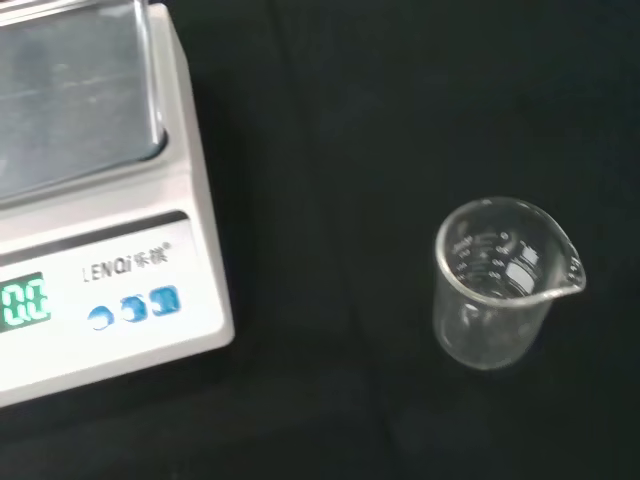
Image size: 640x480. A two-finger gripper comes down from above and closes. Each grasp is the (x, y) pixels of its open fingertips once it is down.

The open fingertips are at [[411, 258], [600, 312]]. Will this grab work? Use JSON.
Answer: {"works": true}

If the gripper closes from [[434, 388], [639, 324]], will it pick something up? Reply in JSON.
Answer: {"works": false, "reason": "slips"}

